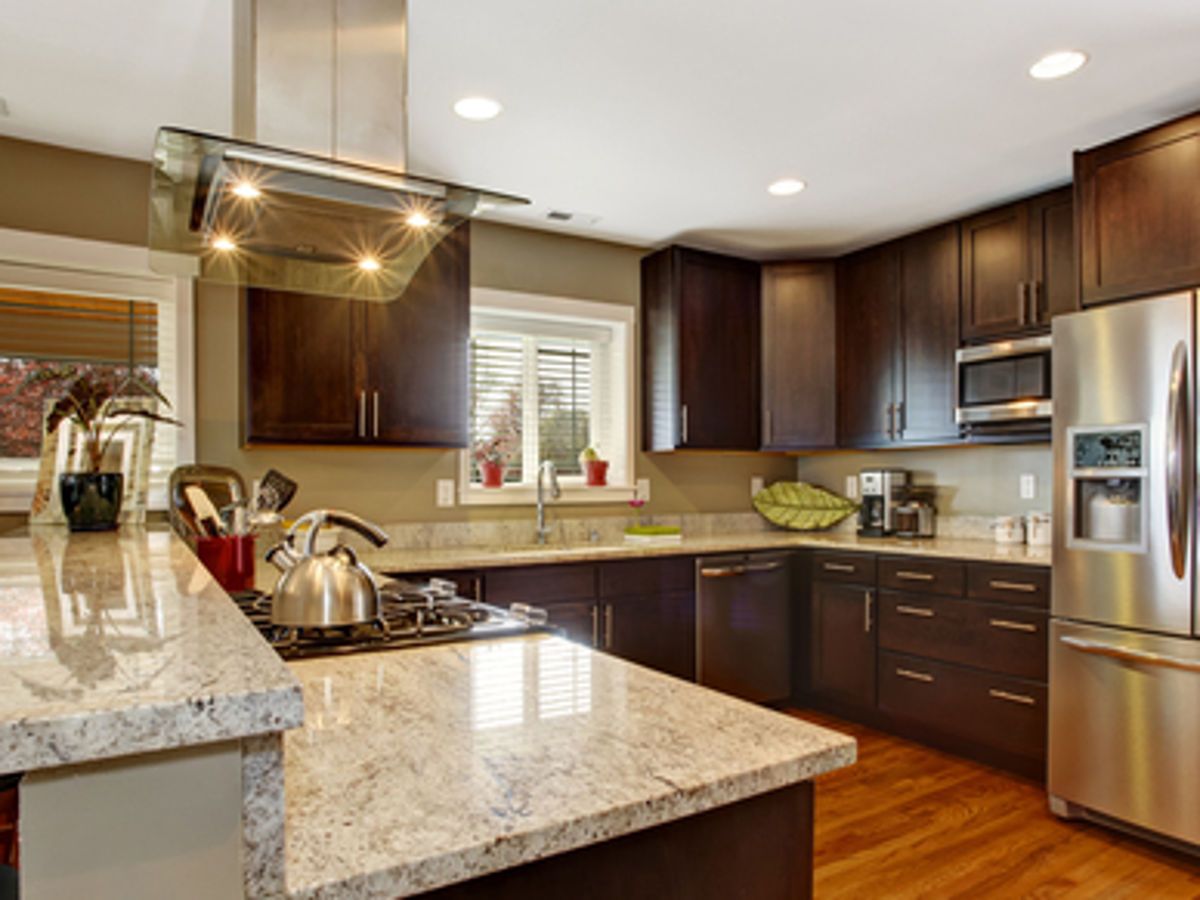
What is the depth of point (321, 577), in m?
1.456
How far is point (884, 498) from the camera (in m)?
4.148
